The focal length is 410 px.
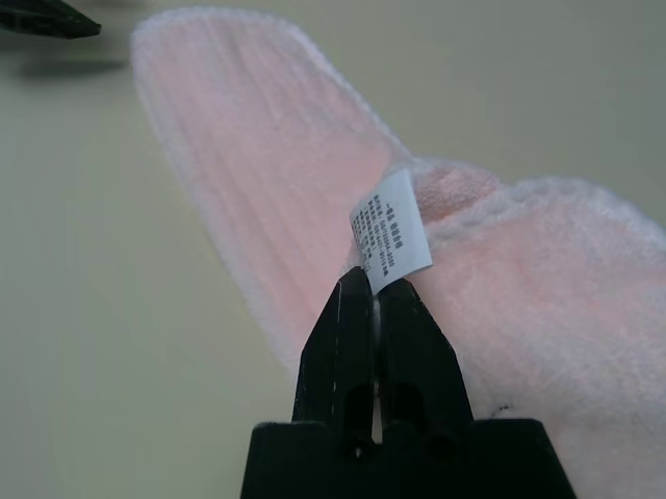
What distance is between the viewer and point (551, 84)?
296 mm

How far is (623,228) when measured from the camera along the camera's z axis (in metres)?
0.176

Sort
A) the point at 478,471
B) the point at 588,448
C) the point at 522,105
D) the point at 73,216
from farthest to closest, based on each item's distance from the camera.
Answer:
1. the point at 522,105
2. the point at 73,216
3. the point at 588,448
4. the point at 478,471

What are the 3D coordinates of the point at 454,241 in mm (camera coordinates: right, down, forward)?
(52, -4, 168)

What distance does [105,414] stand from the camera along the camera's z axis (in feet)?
0.526

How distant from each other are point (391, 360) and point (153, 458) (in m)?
0.118

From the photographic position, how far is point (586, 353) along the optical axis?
0.497 feet

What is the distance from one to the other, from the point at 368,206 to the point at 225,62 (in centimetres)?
18.0

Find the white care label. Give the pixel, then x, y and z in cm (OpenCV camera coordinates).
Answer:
(391, 231), at (1.8, -0.6, 11.8)

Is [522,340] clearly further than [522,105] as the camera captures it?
No

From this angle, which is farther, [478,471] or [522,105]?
[522,105]

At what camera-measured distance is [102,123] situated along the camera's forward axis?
0.238m

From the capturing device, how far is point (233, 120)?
9.33 inches

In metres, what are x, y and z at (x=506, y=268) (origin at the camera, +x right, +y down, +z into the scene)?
(0.073, 0.007, 0.166)

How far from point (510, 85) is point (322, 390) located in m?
0.286

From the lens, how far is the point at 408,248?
0.366 ft

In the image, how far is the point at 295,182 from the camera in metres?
0.218

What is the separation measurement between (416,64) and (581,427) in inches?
9.79
